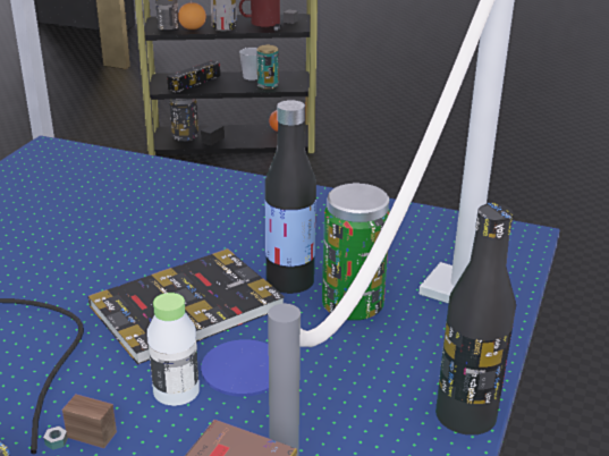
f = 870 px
I want to know how far the coaster at (237,368) is from the camera.
About 92.6 cm.
closer one? the spot at (285,78) / the bottle at (172,352)
The bottle at (172,352) is nearer.
Which lies at a shorter distance from the camera: the spot at (104,432) or the spot at (292,123)?
The nearer one is the spot at (104,432).
What's the range from the camera to the jar at (352,246)?
It's about 95.4 cm away.
Tell me the distance between the camera and the spot at (314,349).
Around 96.2 cm.
